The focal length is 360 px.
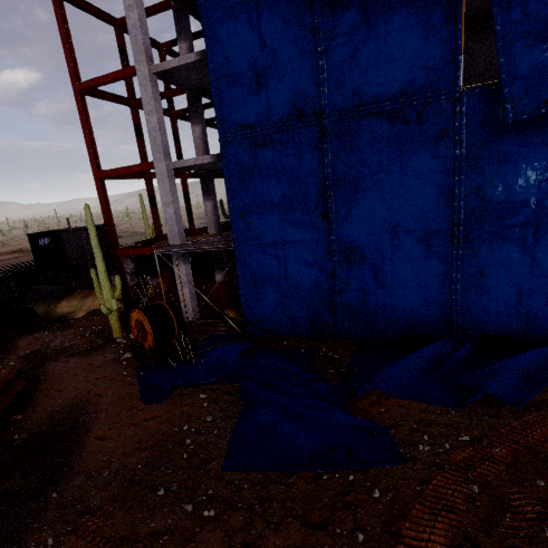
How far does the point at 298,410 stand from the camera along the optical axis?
374 inches

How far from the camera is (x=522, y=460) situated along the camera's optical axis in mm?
7253

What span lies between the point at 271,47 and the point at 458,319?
11154 mm

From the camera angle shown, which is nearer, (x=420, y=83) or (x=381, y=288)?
(x=420, y=83)

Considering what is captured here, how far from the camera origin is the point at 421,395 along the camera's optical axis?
383 inches

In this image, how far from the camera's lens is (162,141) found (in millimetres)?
16492

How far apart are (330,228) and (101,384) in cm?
1004

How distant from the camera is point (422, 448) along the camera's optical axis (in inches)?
308

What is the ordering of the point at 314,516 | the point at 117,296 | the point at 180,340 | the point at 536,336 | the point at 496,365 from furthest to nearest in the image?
the point at 117,296
the point at 180,340
the point at 536,336
the point at 496,365
the point at 314,516

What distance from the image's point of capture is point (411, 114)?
37.9ft

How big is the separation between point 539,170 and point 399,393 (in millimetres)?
7659

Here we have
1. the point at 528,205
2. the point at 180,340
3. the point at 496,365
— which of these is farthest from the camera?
the point at 180,340

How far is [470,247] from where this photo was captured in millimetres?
11876

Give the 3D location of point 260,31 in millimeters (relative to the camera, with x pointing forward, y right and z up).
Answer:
(12349, -480, 7988)

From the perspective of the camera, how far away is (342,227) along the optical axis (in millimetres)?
13005

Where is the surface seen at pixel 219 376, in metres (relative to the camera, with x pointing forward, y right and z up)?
(11.86, -1.88, -3.51)

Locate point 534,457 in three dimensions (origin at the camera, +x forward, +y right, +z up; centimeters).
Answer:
(731, 531, -377)

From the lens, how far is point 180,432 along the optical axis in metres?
9.25

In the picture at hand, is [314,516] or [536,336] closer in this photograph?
[314,516]

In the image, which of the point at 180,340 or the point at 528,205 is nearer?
the point at 528,205

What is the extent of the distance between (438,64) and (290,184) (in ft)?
18.2

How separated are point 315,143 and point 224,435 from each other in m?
9.77

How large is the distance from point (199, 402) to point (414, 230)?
897cm
